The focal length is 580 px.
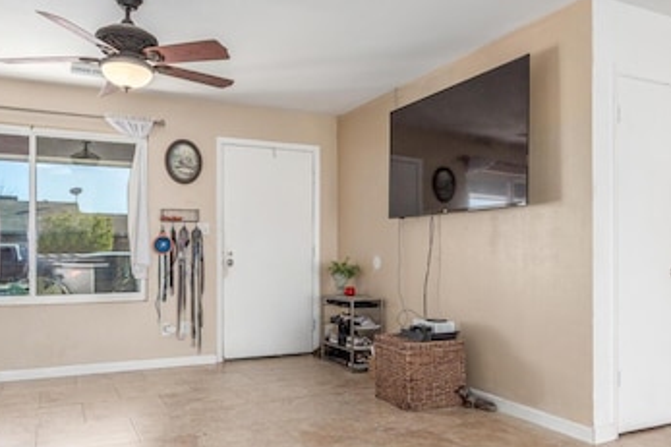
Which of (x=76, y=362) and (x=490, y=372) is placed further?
(x=76, y=362)

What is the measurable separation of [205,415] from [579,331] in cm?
236

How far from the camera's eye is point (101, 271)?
522 centimetres

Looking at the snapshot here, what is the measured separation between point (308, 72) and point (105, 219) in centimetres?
224

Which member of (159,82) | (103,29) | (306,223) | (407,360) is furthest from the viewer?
(306,223)

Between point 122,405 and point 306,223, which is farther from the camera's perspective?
point 306,223

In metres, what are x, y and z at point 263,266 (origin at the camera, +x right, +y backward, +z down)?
(-0.71, -5.85, 0.44)

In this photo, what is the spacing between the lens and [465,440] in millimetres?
3204

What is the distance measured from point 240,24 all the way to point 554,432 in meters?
3.14

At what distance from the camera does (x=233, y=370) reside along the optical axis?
17.0 ft

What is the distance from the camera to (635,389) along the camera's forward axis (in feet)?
11.0

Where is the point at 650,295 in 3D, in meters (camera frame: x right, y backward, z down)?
(1.89, -3.45, 0.43)

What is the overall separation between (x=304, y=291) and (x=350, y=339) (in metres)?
1.04

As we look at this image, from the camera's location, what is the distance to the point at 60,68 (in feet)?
15.1

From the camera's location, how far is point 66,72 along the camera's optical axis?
470 cm

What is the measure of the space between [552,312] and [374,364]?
4.64 feet

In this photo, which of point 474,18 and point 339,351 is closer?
point 474,18

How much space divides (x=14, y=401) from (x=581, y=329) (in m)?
3.81

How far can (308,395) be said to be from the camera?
4.25 meters

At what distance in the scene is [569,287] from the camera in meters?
3.37

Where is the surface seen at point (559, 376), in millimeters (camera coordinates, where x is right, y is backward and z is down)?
(1332, -3399, 910)

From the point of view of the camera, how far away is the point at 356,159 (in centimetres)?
590

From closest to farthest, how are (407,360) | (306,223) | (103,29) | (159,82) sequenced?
1. (103,29)
2. (407,360)
3. (159,82)
4. (306,223)
